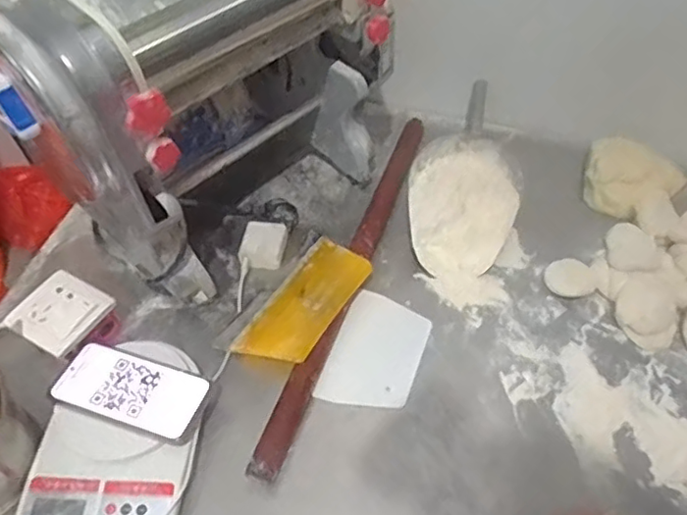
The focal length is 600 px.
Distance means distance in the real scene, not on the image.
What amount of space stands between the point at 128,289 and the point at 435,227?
1.291ft

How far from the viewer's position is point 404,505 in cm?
58.4

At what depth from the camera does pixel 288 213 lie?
0.80 m

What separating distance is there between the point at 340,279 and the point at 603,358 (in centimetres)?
32.5

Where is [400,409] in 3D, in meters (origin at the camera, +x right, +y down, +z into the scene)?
(0.064, 0.168, 0.642)

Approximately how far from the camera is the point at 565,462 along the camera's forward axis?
605 mm

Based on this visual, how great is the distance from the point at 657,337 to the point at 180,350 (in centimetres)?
55.5

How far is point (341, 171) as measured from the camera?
2.862ft

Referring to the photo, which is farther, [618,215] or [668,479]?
[618,215]

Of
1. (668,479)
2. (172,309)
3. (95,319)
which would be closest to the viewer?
(668,479)

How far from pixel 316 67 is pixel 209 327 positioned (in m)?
0.34

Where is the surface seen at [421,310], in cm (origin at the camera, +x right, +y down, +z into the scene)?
(9.7, 6.7, 72.6)

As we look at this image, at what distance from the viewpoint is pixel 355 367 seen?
68.1cm

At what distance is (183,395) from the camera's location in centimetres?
62.8

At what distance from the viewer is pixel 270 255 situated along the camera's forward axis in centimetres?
76.1

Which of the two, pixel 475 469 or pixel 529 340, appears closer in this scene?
pixel 475 469

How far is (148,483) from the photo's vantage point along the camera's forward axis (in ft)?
1.93

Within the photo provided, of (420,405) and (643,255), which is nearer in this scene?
(420,405)

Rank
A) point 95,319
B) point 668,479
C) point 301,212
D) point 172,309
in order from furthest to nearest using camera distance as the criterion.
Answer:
point 301,212, point 172,309, point 95,319, point 668,479

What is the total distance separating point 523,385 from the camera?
0.66 meters

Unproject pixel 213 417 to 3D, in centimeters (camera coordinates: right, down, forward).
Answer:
(-13.9, 17.4, 64.5)

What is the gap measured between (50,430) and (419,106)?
692 mm

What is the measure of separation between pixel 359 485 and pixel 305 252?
1.004ft
